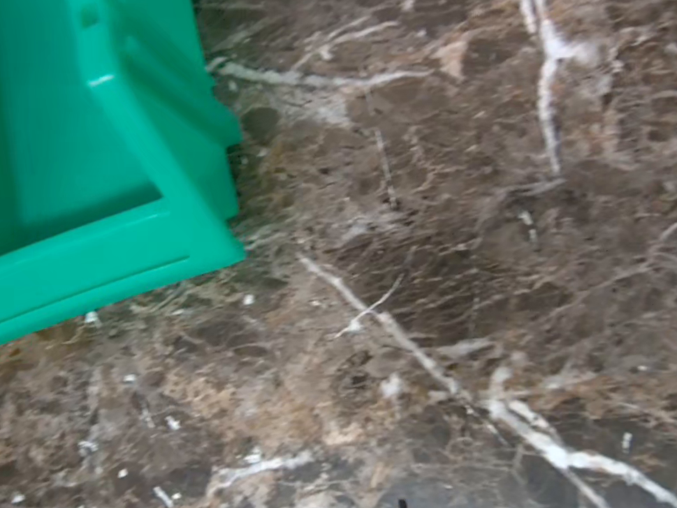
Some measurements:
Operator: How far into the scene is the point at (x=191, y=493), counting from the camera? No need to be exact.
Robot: roughly 20 centimetres
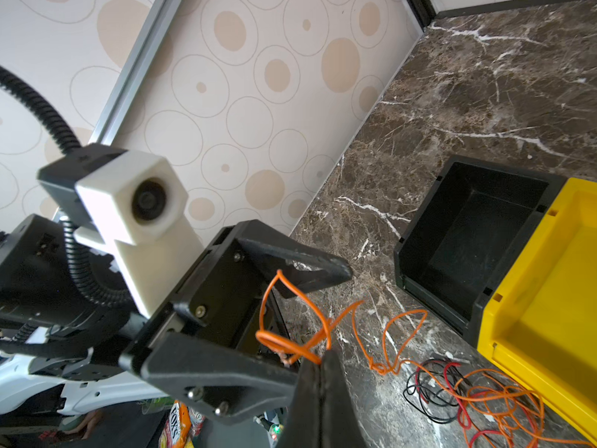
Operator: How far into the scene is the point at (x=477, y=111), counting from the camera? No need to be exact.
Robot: roughly 38 centimetres
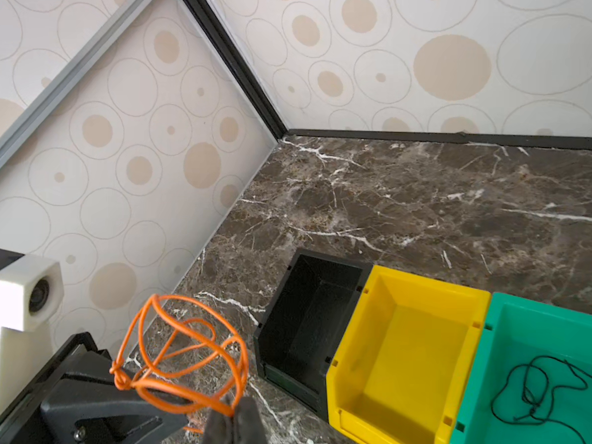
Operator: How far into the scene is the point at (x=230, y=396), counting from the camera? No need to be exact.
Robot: roughly 51 centimetres
